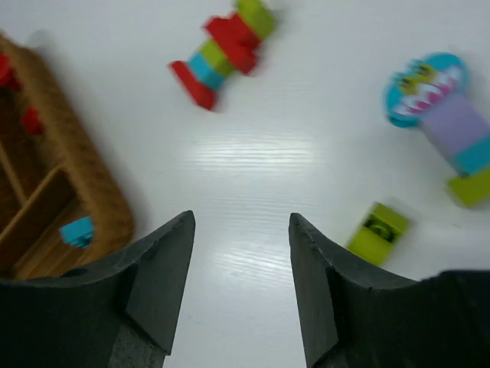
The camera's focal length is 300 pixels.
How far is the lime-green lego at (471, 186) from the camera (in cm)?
22.5
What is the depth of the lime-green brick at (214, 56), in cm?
31.5
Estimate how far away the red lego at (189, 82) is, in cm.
33.0
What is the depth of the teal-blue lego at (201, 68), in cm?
31.5
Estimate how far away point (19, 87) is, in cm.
48.1
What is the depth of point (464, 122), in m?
0.225
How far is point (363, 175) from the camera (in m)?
0.283
